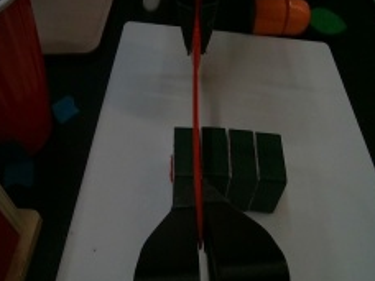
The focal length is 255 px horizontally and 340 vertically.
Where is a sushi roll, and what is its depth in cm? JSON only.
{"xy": [227, 168], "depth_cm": 18.0}
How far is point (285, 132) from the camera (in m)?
0.261
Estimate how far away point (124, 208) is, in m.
0.207
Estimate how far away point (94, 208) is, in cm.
20.6
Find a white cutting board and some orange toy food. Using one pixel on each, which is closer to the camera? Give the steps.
White cutting board: at (326, 244), depth ≈ 20.3 cm
Orange toy food: at (280, 13), depth ≈ 33.3 cm
Comparison: 20.3 < 33.3
Answer: white cutting board
